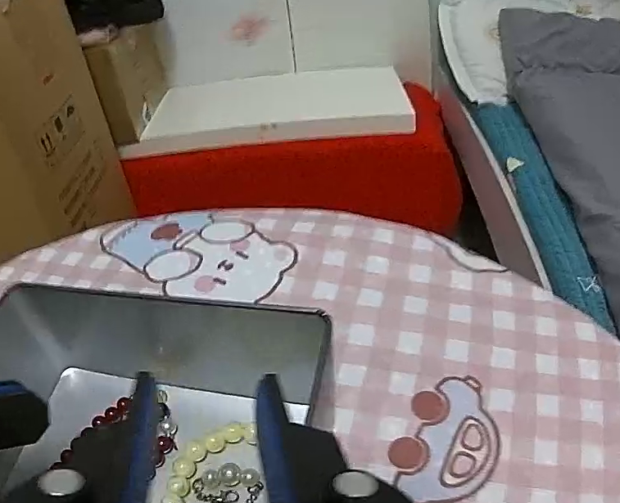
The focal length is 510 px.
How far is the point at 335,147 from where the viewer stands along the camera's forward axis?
1070 mm

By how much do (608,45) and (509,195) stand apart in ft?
1.58

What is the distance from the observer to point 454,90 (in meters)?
1.12

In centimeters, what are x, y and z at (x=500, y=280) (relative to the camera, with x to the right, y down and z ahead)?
(10.8, 1.6, 27.0)

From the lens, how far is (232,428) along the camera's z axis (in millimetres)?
208

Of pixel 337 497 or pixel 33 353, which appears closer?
pixel 337 497

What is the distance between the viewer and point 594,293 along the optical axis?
61.3cm

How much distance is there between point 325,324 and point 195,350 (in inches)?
2.42

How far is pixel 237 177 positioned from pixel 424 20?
0.66m

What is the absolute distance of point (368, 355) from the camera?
0.786ft

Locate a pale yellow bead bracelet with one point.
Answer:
[197, 451]

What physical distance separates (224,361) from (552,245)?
641mm

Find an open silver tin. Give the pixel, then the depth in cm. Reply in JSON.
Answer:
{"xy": [33, 320], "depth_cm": 20.6}

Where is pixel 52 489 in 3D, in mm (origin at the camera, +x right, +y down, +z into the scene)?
(-40, 39, 67)

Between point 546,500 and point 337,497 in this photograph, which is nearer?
point 337,497

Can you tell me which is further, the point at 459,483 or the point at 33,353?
the point at 33,353

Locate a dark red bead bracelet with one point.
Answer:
(115,414)

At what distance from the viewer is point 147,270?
29.1 centimetres

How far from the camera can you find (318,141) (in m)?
1.09

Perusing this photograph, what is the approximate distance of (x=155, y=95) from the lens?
1.23m
